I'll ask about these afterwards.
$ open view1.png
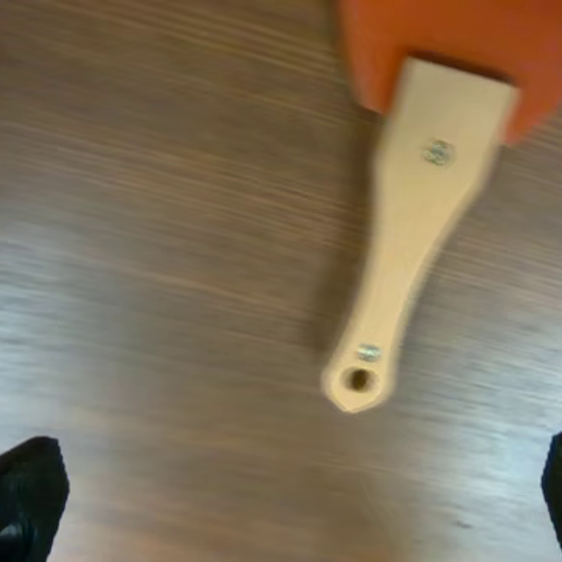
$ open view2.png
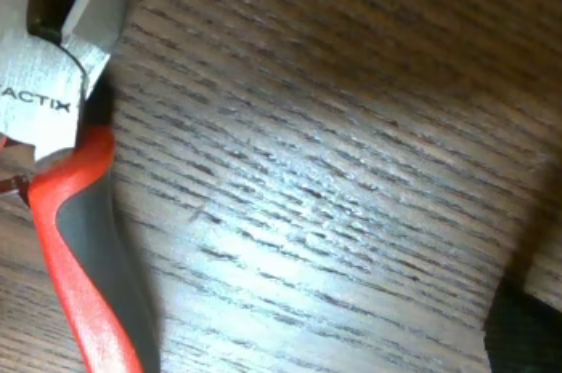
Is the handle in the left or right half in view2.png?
Left
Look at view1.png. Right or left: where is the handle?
Right
